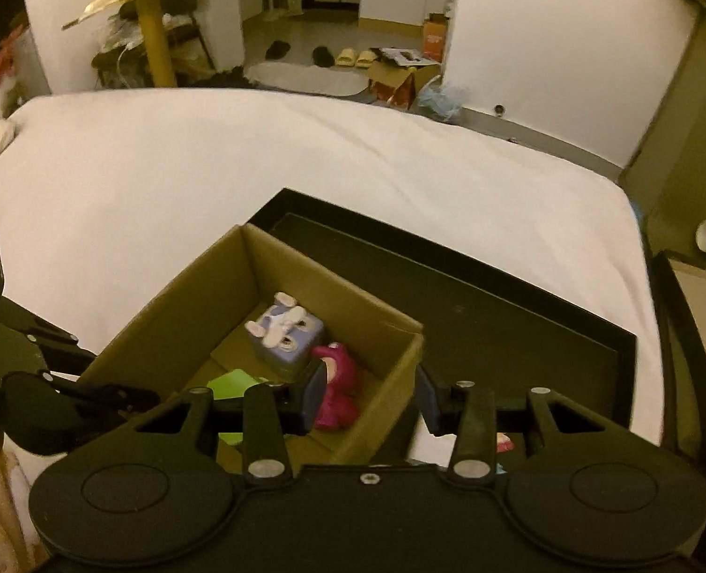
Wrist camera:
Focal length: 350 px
**Please report the distance between the lens and the box near (x=173, y=313). (in centimetres)**
23.0

**Roughly how far is the cube near (x=288, y=339) from the surface at (x=278, y=97) in the actual scene? (in centimetres)**
48.8

**What distance is the figurine near (x=339, y=385) from the camera at? (in centimetres)**
24.5

